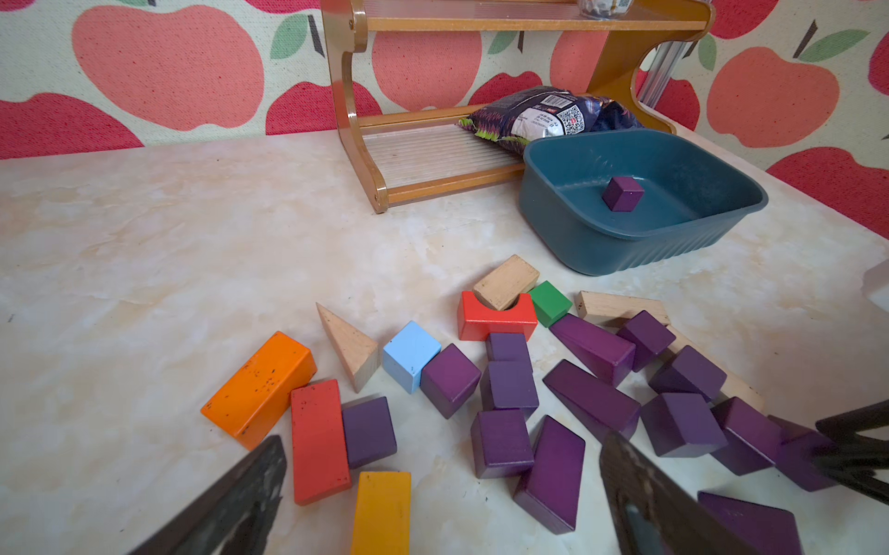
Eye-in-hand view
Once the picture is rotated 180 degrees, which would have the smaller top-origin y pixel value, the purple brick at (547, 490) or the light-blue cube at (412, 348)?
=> The purple brick.
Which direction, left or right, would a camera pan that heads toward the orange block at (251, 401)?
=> Left.
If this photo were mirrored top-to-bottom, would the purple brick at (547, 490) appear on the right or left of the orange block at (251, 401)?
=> Right.
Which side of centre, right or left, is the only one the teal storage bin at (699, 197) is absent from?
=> Left.
